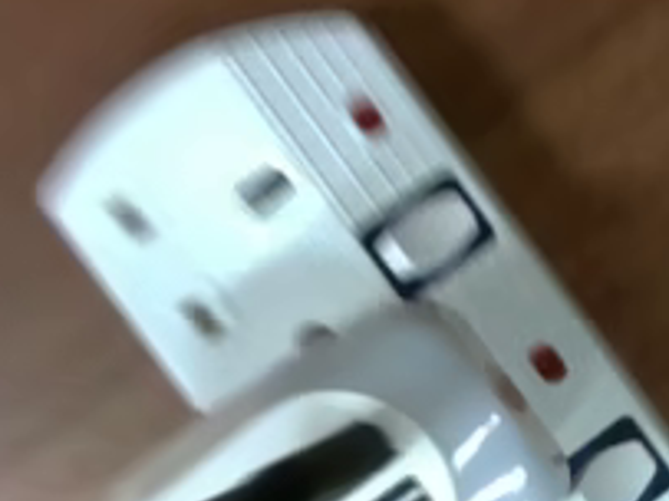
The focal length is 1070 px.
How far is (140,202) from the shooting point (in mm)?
206

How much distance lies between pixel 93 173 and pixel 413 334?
2.93 inches

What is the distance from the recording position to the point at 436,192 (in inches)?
7.67

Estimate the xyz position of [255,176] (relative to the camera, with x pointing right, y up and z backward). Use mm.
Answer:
(-13, 13, -199)

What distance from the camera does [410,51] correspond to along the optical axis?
21.6 cm

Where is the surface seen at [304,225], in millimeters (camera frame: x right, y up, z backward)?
(-4, 4, -196)

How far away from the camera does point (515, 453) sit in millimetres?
157

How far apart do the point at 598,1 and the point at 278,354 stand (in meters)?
0.090

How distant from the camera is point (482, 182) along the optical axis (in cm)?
19.9

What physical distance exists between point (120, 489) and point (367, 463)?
0.311 feet

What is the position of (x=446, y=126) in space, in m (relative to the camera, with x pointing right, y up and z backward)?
(0.023, 0.024, -0.214)

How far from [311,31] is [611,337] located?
0.080 m

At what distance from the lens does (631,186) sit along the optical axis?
203mm

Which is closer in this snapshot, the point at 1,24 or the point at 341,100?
the point at 341,100

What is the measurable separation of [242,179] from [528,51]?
6.0 cm

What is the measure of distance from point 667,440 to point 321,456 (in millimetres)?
67

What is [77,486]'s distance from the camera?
239 mm

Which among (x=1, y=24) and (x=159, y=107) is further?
(x=1, y=24)

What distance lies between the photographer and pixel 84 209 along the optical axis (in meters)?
0.210

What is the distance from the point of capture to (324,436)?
15.9cm
